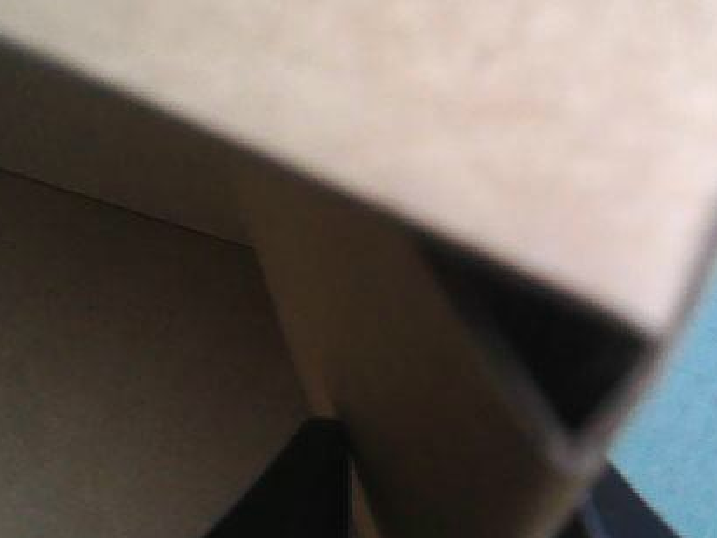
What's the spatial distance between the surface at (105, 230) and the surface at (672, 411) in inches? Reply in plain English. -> It's about 6.4 inches.
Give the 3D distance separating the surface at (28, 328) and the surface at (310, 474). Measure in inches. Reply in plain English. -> I get 6.2 inches.
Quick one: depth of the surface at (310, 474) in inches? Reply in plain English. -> Roughly 3.9 inches from the viewpoint.
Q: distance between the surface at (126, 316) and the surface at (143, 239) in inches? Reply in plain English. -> My estimate is 0.9 inches.
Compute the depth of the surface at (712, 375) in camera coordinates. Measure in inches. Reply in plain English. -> Roughly 9.2 inches from the viewpoint.
